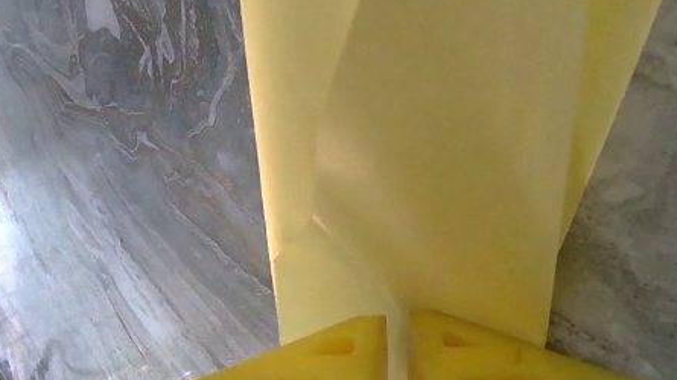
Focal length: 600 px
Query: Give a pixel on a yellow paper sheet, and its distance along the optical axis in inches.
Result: column 470, row 55, 3 inches
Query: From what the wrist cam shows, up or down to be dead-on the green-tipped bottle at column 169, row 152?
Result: I can't spot any green-tipped bottle.
